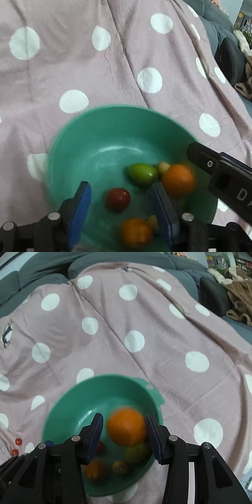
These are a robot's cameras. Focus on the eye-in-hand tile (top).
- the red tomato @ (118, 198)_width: 3cm
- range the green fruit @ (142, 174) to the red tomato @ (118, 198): 5cm
